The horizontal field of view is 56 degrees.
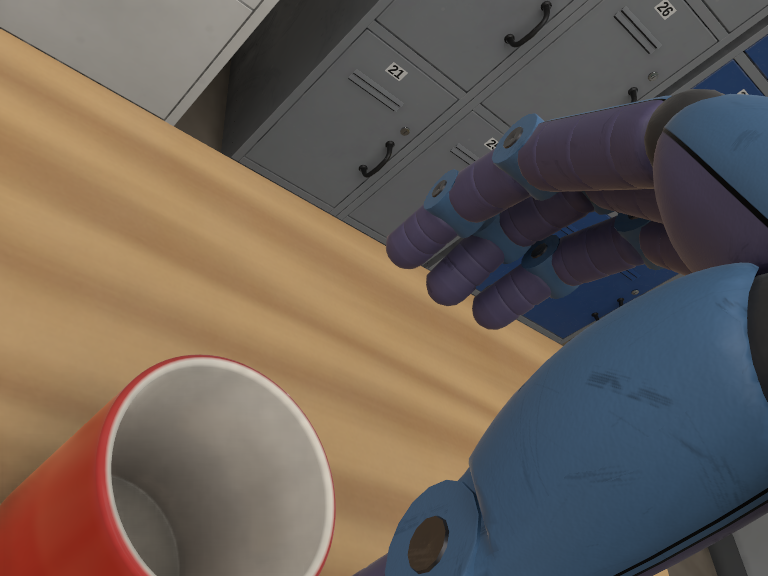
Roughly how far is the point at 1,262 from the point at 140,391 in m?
0.138

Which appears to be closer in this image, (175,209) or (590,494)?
(590,494)

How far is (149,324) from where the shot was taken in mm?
339

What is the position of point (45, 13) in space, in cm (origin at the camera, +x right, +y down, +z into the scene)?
(-54.7, -44.4, 117.7)

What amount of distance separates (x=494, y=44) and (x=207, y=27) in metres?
0.555

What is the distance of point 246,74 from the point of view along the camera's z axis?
1749 mm

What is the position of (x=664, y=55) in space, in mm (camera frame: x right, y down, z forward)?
(567, -470, 1472)

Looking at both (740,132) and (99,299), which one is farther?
(99,299)

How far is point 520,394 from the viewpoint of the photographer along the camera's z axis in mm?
99

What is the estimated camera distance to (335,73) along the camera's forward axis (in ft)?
4.770

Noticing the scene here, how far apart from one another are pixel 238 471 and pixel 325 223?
0.799 ft

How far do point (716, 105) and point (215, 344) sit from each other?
0.287m

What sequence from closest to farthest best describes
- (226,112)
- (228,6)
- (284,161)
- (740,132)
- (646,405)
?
(646,405)
(740,132)
(228,6)
(284,161)
(226,112)

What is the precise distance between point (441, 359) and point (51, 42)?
3.426ft

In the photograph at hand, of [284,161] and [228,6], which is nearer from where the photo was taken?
[228,6]

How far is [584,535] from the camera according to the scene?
0.289ft

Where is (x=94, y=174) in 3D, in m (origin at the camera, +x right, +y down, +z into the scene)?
(-0.144, -0.056, 0.362)

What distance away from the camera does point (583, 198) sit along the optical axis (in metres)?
0.196

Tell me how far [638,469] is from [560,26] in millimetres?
1456

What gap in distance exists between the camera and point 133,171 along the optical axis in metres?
0.382

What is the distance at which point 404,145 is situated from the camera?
1.612 metres

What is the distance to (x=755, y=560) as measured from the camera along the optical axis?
2281 millimetres

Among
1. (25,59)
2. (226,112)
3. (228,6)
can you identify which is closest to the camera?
(25,59)
